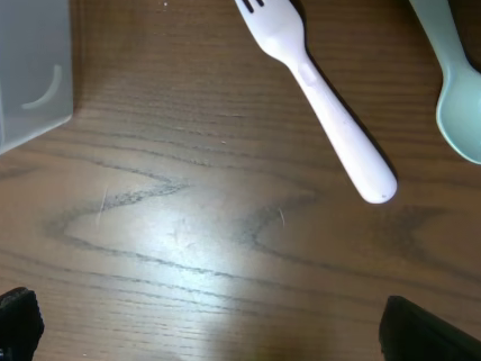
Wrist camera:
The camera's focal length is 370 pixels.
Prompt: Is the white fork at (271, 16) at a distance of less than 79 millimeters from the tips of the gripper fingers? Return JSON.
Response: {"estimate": false}

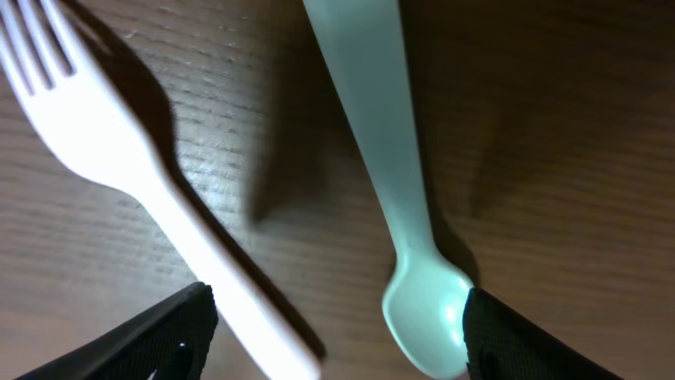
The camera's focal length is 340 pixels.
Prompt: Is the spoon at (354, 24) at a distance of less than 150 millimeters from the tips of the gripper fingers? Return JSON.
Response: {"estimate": true}

